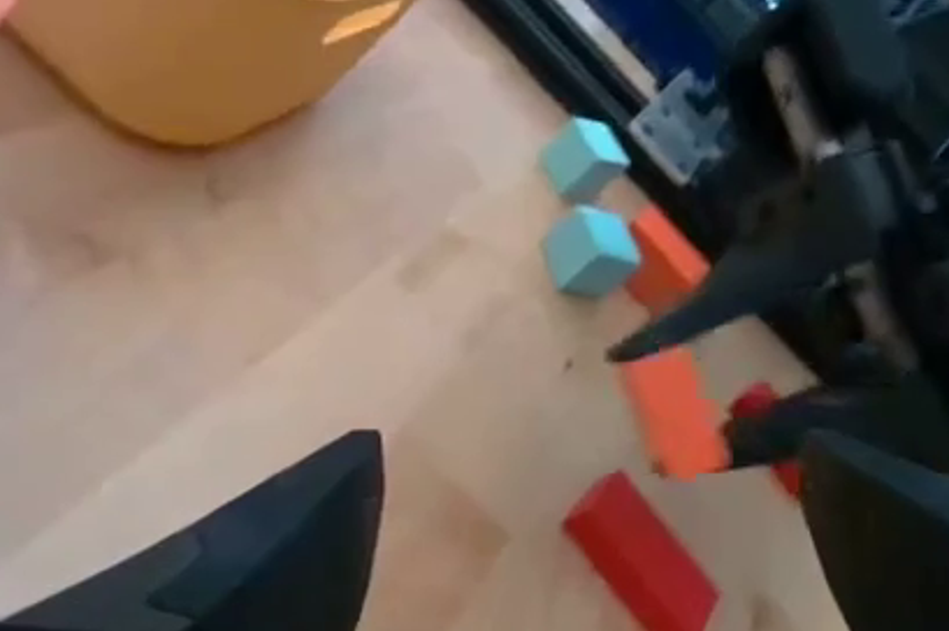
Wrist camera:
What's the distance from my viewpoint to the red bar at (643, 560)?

It's about 0.263 meters away.

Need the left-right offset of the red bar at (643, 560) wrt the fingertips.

Roughly 0.034 meters right for the red bar at (643, 560).

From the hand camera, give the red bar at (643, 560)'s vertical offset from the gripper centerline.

0.107 meters down in the wrist view.

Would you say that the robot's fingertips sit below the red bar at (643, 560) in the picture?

No.

